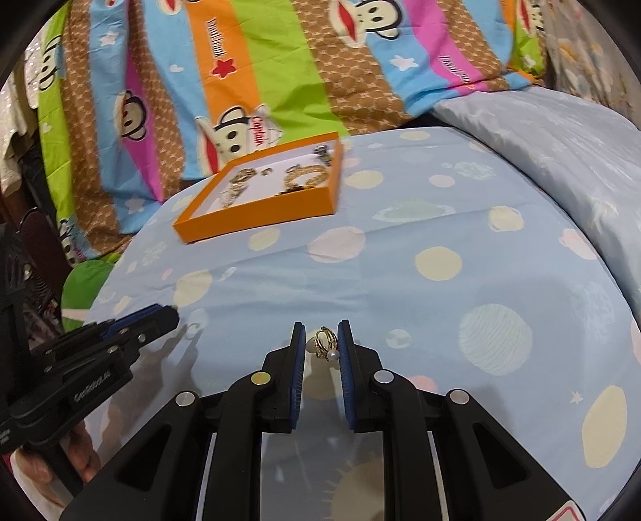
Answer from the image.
Which sits in front relative to the camera, the surface at <247, 198> or the surface at <472, 325>?
Answer:
The surface at <472, 325>.
what is distance between the surface at <224, 196> and the surface at <515, 315>
No need to be exact.
Answer:
40 cm.
How far back from the lens is the surface at <450, 263>? No need to be exact.
Answer:
16 cm.
